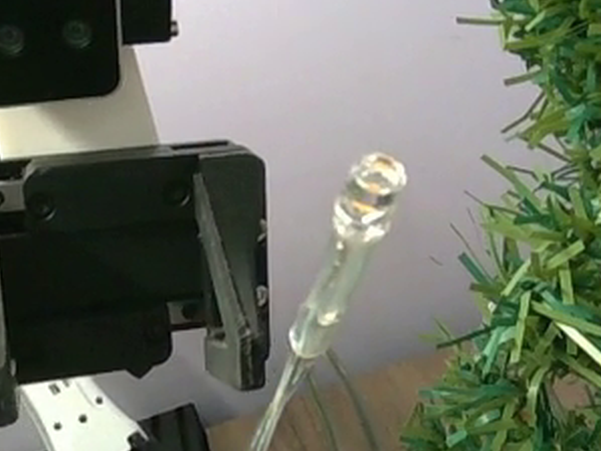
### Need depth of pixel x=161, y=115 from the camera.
Approx. 30.7 inches.

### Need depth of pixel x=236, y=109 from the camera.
Approx. 31.3 inches.

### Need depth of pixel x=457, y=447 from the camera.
Approx. 7.8 inches.

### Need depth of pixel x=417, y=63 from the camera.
Approx. 32.6 inches.

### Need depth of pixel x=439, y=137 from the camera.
Approx. 33.7 inches.

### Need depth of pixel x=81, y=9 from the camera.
Approx. 8.1 inches.

